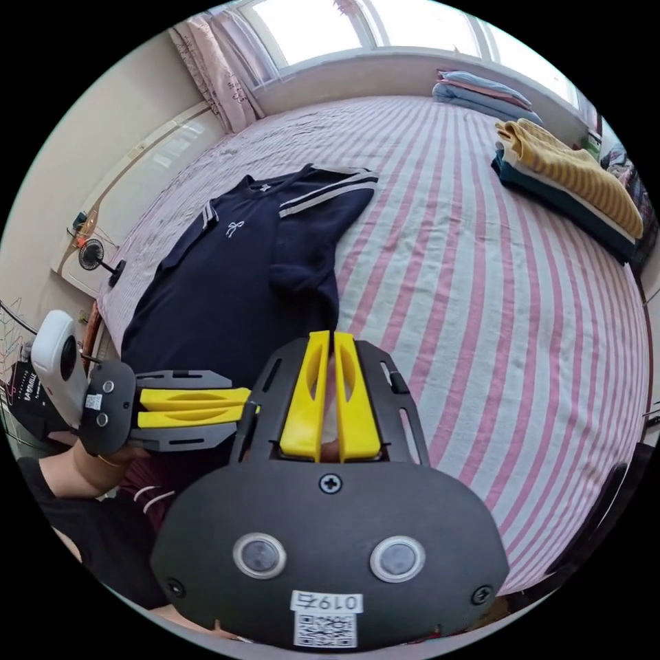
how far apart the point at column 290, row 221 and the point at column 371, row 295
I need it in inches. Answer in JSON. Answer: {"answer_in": 9.2}
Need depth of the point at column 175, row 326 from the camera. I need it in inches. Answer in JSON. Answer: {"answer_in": 13.7}
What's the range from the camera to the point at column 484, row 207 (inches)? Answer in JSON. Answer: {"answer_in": 9.4}
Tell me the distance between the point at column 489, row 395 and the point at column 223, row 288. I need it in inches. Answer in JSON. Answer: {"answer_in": 17.8}
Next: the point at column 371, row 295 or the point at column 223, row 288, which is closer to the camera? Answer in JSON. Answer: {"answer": "point at column 371, row 295"}
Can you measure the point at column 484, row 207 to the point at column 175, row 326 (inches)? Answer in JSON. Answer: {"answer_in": 26.5}
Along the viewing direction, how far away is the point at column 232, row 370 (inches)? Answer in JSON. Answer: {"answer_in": 10.6}
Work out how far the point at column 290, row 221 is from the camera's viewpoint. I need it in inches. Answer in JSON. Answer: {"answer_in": 13.2}
